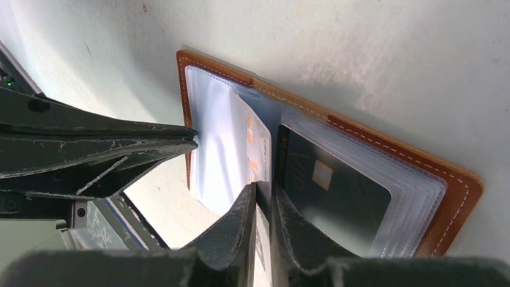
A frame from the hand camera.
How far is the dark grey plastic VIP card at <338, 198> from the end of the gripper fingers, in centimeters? 3.9 cm
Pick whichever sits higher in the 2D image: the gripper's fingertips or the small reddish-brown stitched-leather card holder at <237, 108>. the small reddish-brown stitched-leather card holder at <237, 108>
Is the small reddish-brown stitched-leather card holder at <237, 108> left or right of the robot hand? left
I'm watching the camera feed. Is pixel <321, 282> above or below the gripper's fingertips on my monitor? below
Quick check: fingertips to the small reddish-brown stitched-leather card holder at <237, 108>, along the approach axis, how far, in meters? 0.033 m
